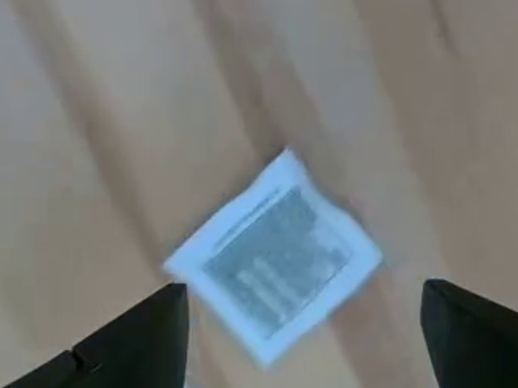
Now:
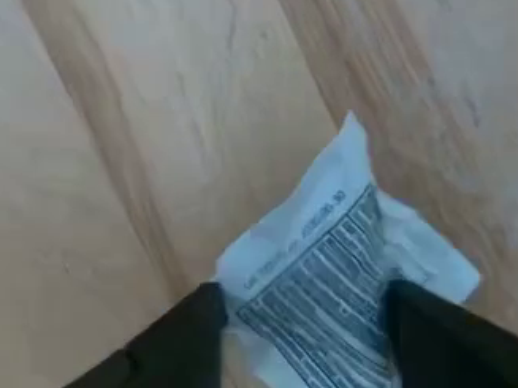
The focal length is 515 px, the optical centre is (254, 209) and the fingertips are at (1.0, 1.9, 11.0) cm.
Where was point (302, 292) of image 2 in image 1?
[240, 254]
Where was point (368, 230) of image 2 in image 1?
[294, 207]
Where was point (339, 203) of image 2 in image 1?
[276, 195]
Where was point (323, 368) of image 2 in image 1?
[253, 299]
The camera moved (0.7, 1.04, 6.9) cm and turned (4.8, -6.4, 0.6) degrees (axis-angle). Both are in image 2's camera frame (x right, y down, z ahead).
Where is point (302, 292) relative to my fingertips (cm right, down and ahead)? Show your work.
Match in image 1: (240, 254)
Lens distortion: small
Without the rotation = (240, 254) rotated by (-4.8, 6.4, -0.6) degrees = (299, 298)
Parallax in y = 298 − 292 = 6 px, too small to triangulate
Depth by eye ≈ 9.4 cm
Right of the camera = (x − centre x) × depth ÷ focal length = (302 − 254) × 9.4 ÷ 515 = 0.9 cm
Down from the camera = (y − centre y) × depth ÷ focal length = (292 − 209) × 9.4 ÷ 515 = 1.5 cm
Offset = (right, down, depth) − fingertips = (0.9, 1.5, 9.4) − (1.0, 1.9, 11.0) = (-0.1, -0.4, -1.6) cm
Would the fingertips close on that exact spot? yes
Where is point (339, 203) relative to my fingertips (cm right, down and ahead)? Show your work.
Match in image 1: (276, 195)
Lens distortion: small
Without the rotation = (276, 195) rotated by (-4.8, 6.4, -0.6) degrees = (334, 238)
Parallax in y = 238 − 203 = 35 px
Pixels from centre = 238 − 209 = 29 px
Depth = (focal length × move down − pixels from centre × move ahead) ÷ parallax = (515 × 1.04 − 29 × 6.9) ÷ 35 = (535.6 − 200.1) ÷ 35 = 335.5 ÷ 35 = 9.6 cm
Right of the camera = (x − centre x) × depth ÷ focal length = (339 − 254) × 9.6 ÷ 515 = 1.6 cm
Down from the camera = (y − centre y) × depth ÷ focal length = (203 − 209) × 9.6 ÷ 515 = -0.1 cm
Offset = (right, down, depth) − fingertips = (1.6, -0.1, 9.6) − (1.0, 1.9, 11.0) = (0.6, -2.0, -1.4) cm
Would the fingertips close on that exact spot? no
